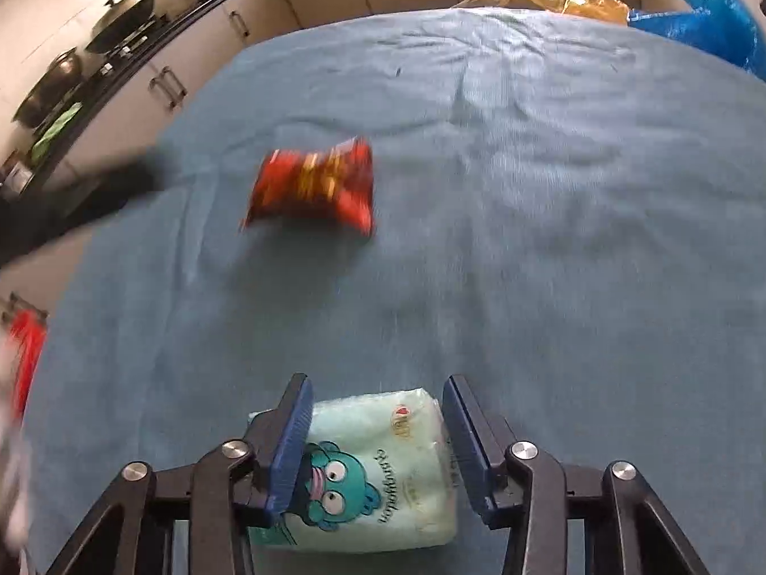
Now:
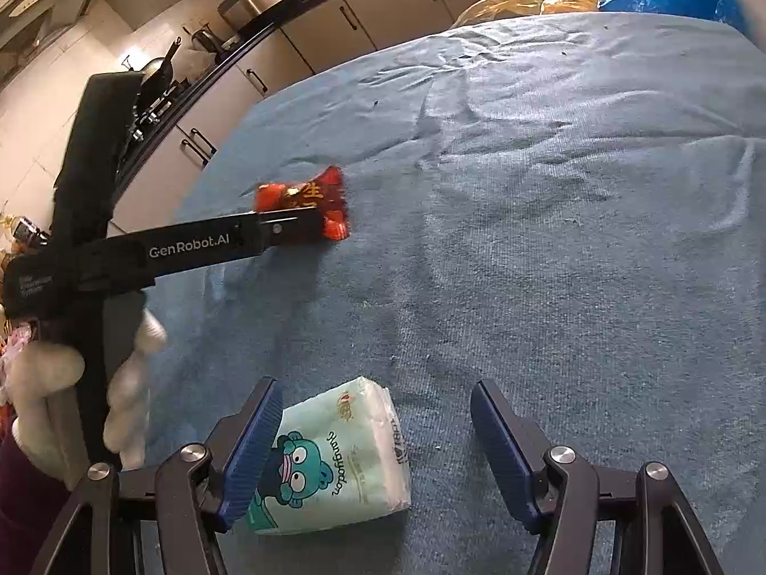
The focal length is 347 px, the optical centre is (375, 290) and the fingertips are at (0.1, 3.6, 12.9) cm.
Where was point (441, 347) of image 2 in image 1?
[492, 393]
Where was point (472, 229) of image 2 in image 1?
[529, 255]
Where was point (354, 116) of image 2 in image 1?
[372, 82]
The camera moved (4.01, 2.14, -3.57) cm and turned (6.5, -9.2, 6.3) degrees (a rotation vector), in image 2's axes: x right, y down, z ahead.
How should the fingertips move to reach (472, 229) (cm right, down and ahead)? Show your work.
In image 1: (529, 255)
Lens distortion: small
Corrected for the turn = (529, 255) rotated by (-6.5, 9.2, -6.3) degrees = (597, 272)
Parallax in x = 597 - 472 = 125 px
Pixels from centre = 597 - 375 = 222 px
Depth = (focal length * move right - pixels from centre * move ahead) / parallax = (347 * 4.01 - 222 * (-3.57)) / 125 = (1391.47 - (-792.54)) / 125 = 2184.01 / 125 = 17.5 cm
Right of the camera ≈ 5.1 cm
Down from the camera ≈ -3.2 cm
From the fingertips = (right, down, depth) - fingertips = (5.1, -3.2, 17.5) - (0.1, 3.6, 12.9) = (5.0, -6.8, 4.6) cm
If I closed now, would that point be between the fingertips? no
